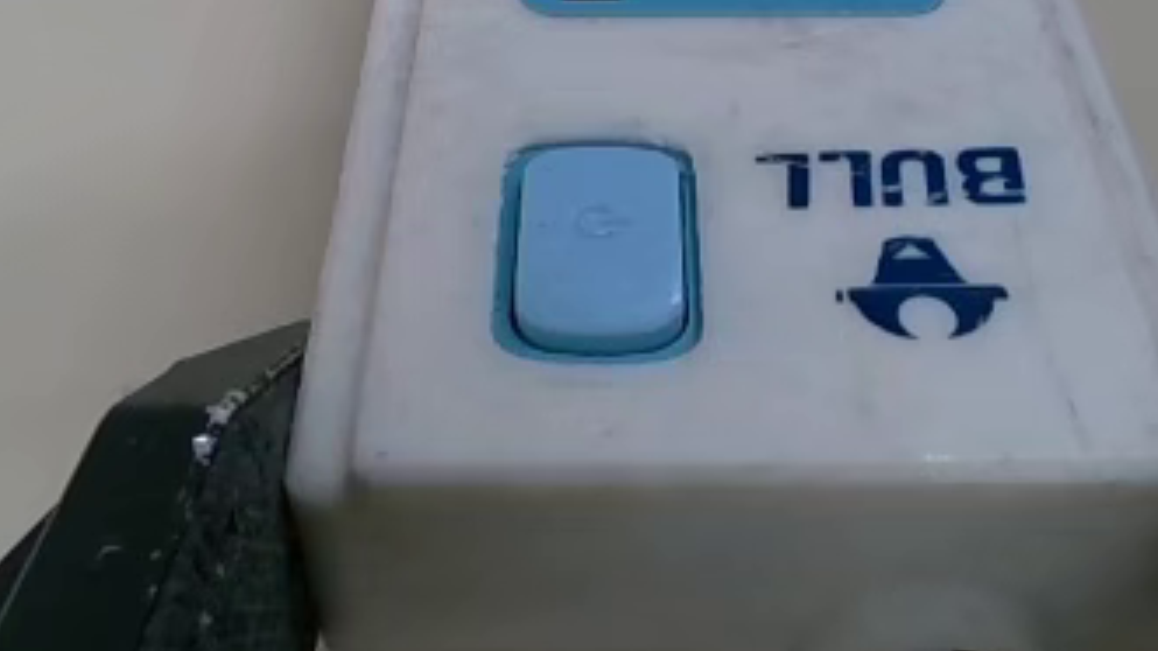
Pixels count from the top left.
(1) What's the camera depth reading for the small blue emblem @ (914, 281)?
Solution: about 8.6cm
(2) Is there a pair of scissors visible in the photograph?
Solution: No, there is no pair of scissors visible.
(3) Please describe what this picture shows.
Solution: The picture shows a close view of a scuffed white plastic device with a light blue button and dark blue markings, with a dark, worn object beside it on the left against a plain beige background.
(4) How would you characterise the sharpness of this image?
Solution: The image is rather soft, with the lower foreground noticeably blurred.
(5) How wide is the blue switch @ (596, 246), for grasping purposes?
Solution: about 1.2cm
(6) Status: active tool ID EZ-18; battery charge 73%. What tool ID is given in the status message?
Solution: EZ-18
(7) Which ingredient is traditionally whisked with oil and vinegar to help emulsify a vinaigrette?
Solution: Mustard
